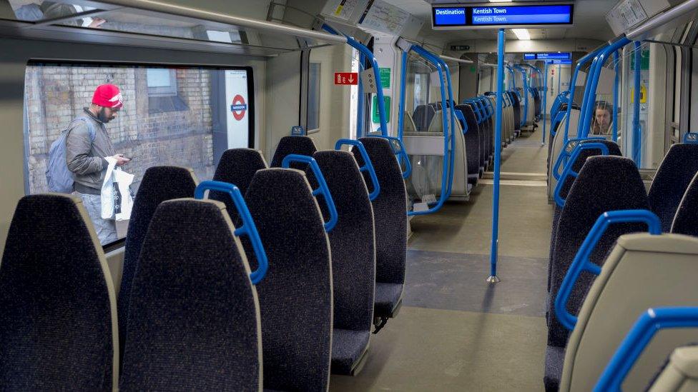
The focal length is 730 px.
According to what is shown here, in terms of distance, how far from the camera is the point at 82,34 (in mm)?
2934

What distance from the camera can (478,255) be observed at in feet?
20.8

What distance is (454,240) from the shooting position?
691 centimetres

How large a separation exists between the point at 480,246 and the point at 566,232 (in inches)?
154

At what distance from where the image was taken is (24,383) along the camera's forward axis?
2.09m

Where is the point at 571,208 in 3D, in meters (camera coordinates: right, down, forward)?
(0.85, 0.05, 2.77)

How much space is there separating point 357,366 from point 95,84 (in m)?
1.83

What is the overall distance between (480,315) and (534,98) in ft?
66.8

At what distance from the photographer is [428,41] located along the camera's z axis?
11.0 metres

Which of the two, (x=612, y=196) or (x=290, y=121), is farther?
(x=290, y=121)

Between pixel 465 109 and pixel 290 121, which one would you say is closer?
pixel 290 121

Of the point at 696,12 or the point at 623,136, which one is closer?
the point at 696,12

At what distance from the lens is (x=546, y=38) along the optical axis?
14055 millimetres

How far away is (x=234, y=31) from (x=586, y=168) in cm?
171

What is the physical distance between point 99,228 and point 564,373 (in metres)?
2.56

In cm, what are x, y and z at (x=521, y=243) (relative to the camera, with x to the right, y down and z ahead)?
(162, 45, 682)

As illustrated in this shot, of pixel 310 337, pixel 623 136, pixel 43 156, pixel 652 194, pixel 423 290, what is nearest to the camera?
pixel 310 337

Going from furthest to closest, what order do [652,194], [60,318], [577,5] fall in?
[577,5]
[652,194]
[60,318]

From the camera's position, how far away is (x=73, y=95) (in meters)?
3.37

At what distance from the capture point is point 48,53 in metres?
3.04

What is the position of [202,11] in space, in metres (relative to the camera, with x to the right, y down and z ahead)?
(-0.54, -0.68, 2.69)

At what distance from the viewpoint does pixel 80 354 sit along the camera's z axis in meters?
2.06

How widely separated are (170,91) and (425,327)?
2083mm
